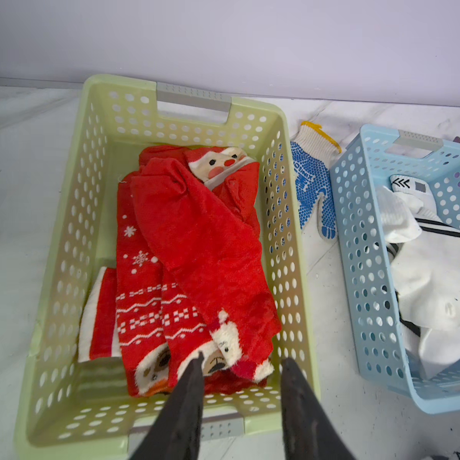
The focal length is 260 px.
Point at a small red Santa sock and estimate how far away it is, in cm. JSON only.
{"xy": [207, 246], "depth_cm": 24.2}
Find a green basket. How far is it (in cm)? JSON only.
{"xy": [79, 417], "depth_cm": 19.8}
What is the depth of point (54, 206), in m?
0.281
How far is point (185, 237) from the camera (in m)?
0.238
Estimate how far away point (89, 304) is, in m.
0.240
